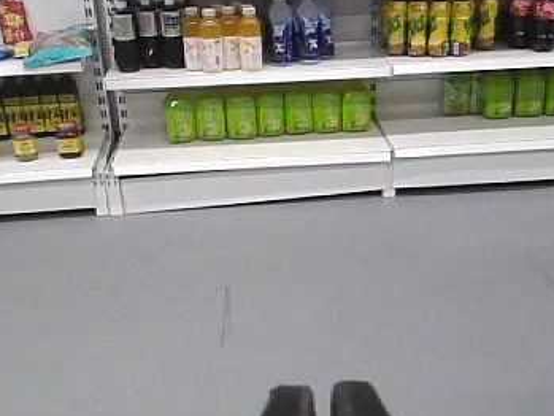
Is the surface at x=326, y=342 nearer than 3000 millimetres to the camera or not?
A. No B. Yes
B.
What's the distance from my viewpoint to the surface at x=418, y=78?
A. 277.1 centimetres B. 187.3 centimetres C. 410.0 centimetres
A.
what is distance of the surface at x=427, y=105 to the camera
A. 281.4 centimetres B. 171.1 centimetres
A.
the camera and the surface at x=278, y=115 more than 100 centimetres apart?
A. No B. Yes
B.
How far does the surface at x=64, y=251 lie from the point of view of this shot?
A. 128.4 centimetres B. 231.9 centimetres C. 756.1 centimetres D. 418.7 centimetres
B.
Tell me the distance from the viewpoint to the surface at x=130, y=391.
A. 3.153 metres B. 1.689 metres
B.
